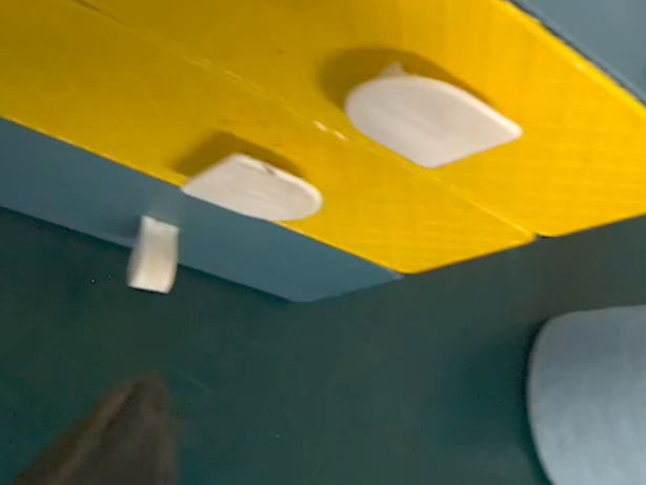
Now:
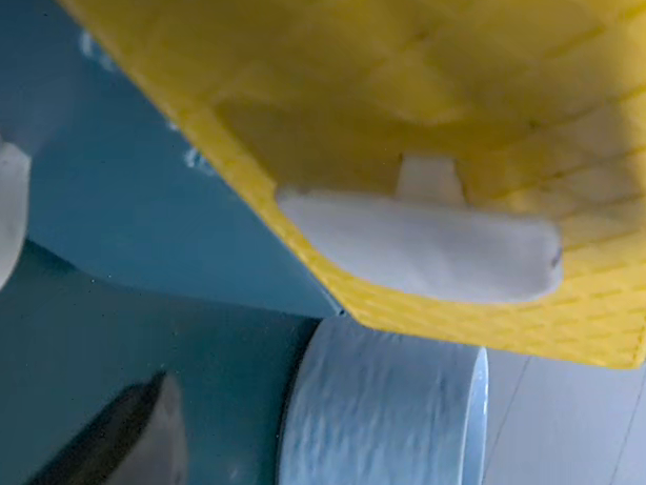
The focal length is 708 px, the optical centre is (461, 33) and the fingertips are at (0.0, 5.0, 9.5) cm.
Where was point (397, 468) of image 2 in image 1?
[611, 415]
